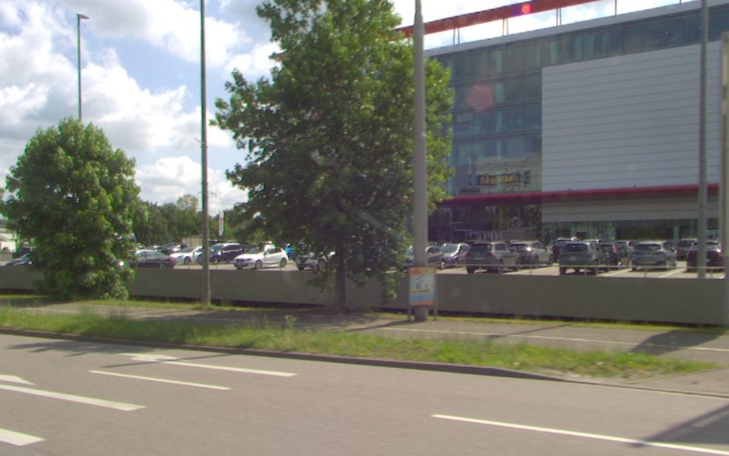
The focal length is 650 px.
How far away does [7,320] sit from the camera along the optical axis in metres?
17.5

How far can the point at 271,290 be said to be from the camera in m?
27.5

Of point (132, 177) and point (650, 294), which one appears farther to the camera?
point (132, 177)

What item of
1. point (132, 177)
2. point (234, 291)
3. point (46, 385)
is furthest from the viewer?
point (234, 291)

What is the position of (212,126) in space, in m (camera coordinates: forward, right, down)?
(18.90, -4.32, -2.75)

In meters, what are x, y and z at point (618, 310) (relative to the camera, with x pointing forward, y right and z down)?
(19.64, 7.80, 2.42)

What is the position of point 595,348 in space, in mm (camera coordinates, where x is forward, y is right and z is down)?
(10198, 3688, 1847)

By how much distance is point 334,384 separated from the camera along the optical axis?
8854mm

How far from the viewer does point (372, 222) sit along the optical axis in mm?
17379

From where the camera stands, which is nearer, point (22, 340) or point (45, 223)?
point (22, 340)

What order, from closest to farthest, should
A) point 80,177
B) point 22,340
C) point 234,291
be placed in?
point 22,340
point 80,177
point 234,291

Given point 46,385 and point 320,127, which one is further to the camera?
point 320,127

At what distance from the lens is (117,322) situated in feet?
51.3

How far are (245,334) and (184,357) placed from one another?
5.07 feet

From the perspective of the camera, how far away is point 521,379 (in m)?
9.12

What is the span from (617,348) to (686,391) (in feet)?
5.48

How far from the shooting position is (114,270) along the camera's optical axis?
25.5 m

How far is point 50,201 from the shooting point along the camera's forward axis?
2454 centimetres

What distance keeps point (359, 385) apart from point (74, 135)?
67.3 ft

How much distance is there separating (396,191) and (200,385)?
968 centimetres

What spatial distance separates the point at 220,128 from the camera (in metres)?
18.9

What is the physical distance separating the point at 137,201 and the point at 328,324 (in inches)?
577

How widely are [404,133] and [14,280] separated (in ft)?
102
